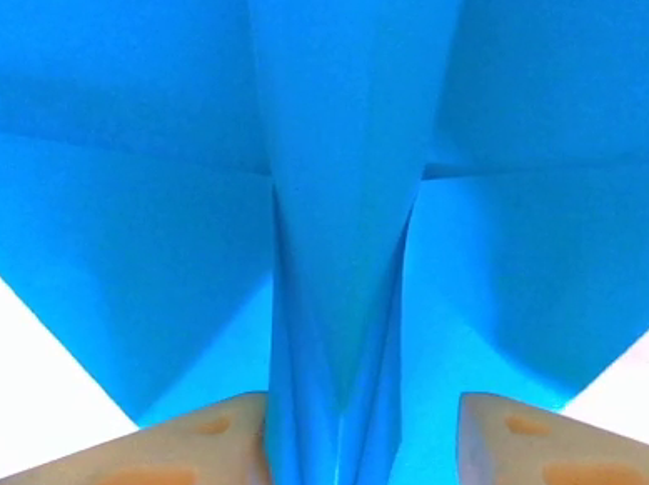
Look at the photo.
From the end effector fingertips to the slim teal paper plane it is 1.8 in.
